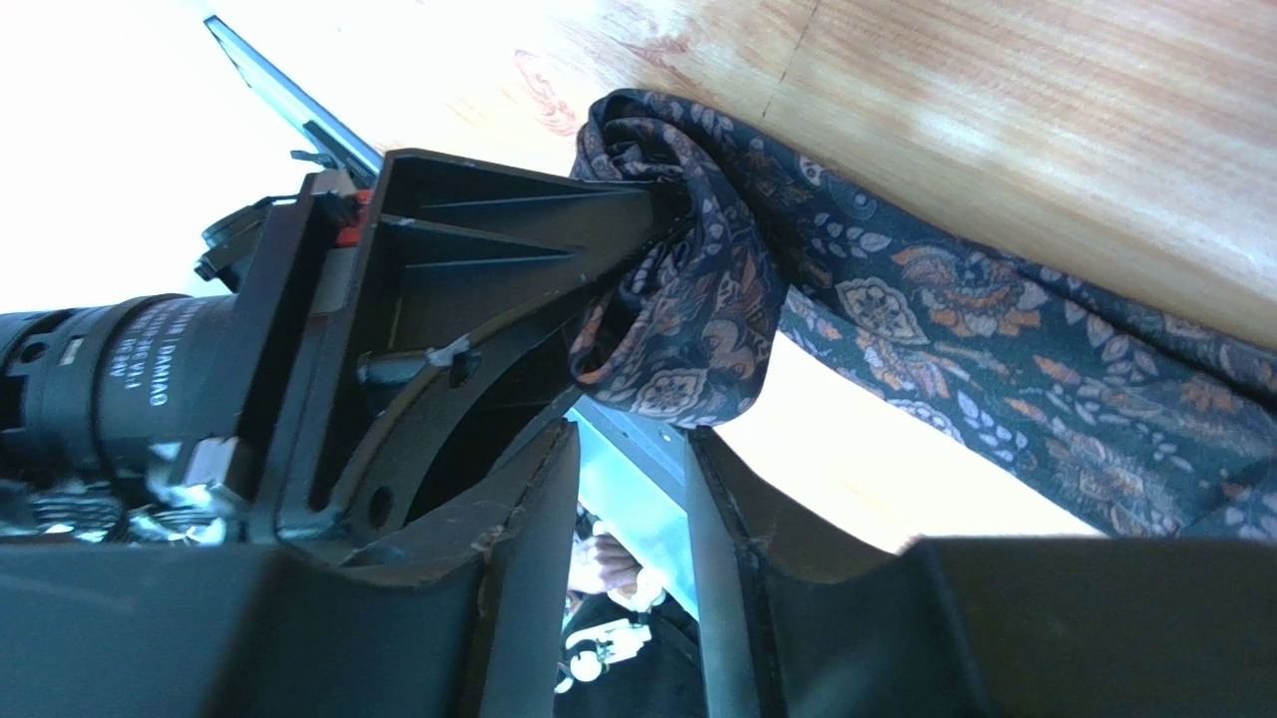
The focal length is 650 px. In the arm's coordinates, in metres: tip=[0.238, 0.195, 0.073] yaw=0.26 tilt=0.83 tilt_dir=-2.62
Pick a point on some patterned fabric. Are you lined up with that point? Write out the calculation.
Patterned fabric: pixel (1105, 397)
Going straight down, the gripper lands at: (707, 359)
Gap right in the picture: about 0.067 m
Gap up in the picture: about 0.030 m, after correcting for the viewing angle (in raw pixels, the point is below the landing spot)
Picture right, in the arm's axes = (cos(yaw), sin(yaw)) = (cos(0.26), sin(0.26)) = (0.966, 0.257)
Picture up, in the arm's axes = (-sin(yaw), cos(yaw)) = (-0.257, 0.966)
Move = gap right * picture right + gap up * picture up = 0.067 * (0.966, 0.257) + 0.030 * (-0.257, 0.966) = (0.057, 0.046) m
Goal = tip + move = (0.238, 0.195) + (0.057, 0.046) = (0.295, 0.241) m
Length of the move = sqrt(0.057^2 + 0.046^2) = 0.073 m
Lined up (within 0.02 m)? 0.073 >= 0.02, so no
